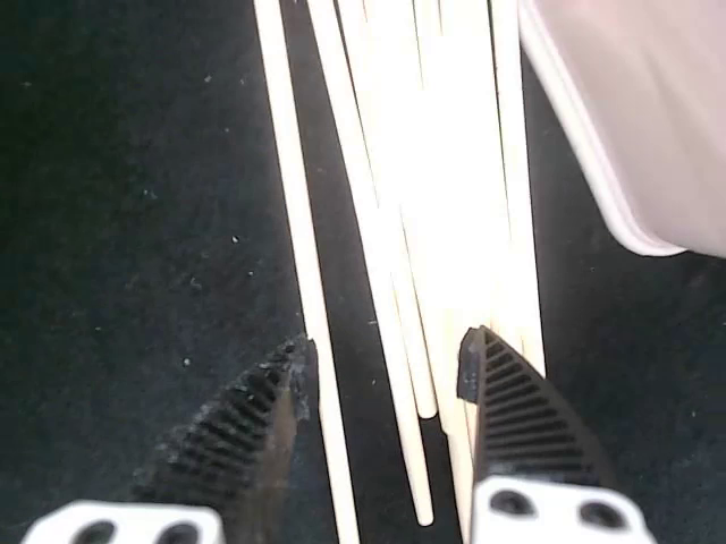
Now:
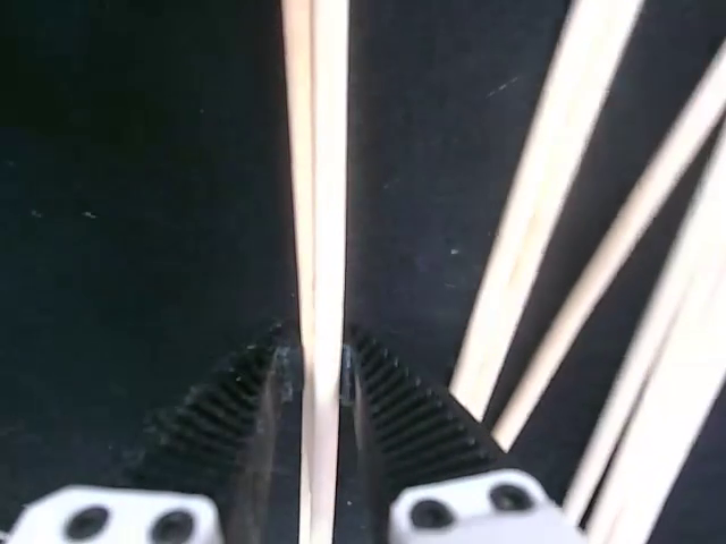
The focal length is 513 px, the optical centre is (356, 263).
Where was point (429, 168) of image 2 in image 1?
[190, 149]
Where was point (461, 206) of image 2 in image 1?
[236, 179]
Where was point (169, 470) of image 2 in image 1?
on the gripper
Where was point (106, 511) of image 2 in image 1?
on the gripper
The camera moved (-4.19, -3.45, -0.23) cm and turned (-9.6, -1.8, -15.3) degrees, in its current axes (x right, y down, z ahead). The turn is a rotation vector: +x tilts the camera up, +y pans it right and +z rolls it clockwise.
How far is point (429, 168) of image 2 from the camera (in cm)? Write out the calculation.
In image 1: (190, 149)
Lens distortion: small
With the camera's turn undone = (190, 149) rotated by (9.6, 1.8, 15.3) degrees = (247, 16)
Shift in x = 247 − 429 = -182 px
Pixels from centre = 247 − 356 = -109 px
Depth = (focal length × move right − pixels from centre × move ahead) ÷ shift = (513 × (-4.19) − (-109) × (-0.23)) ÷ (-182) = (-2149.47 − 25.07) ÷ (-182) = -2174.54 ÷ (-182) = 11.9 cm
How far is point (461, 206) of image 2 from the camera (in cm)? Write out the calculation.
In image 1: (236, 179)
Lens distortion: small
With the camera's turn undone = (236, 179) rotated by (9.6, 1.8, 15.3) degrees = (287, 61)
Shift in x = 287 − 461 = -174 px
Pixels from centre = 287 − 356 = -69 px
Depth = (focal length × move right − pixels from centre × move ahead) ÷ shift = (513 × (-4.19) − (-69) × (-0.23)) ÷ (-174) = (-2149.47 − 15.87) ÷ (-174) = -2165.34 ÷ (-174) = 12.4 cm
